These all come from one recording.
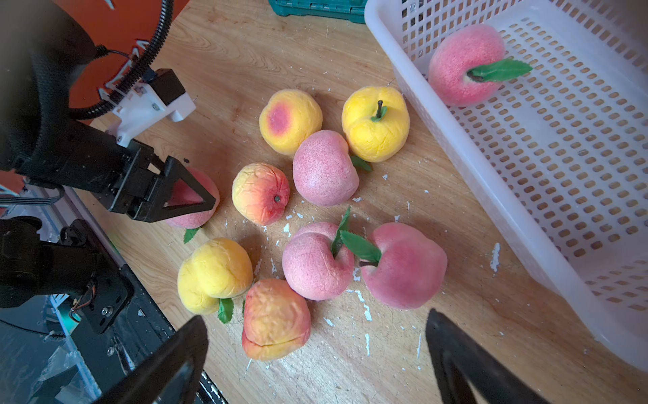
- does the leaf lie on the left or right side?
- Right.
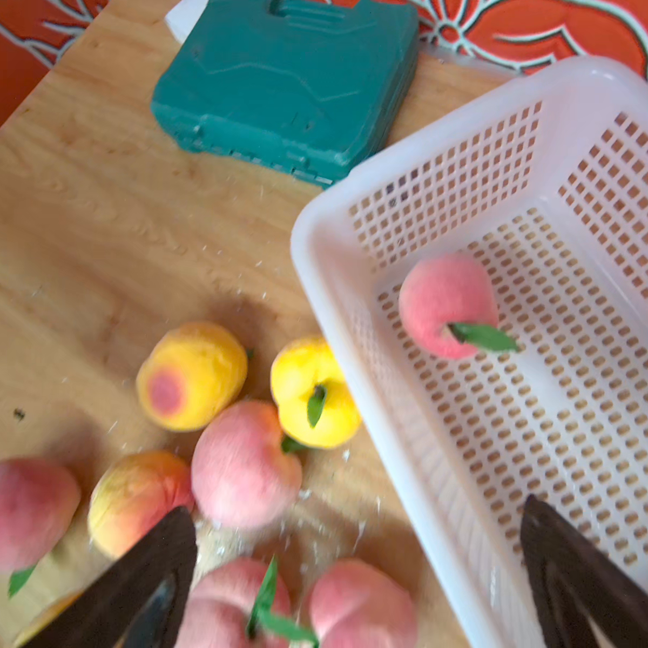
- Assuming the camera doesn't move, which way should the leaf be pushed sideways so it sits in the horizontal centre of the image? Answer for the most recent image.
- Left.
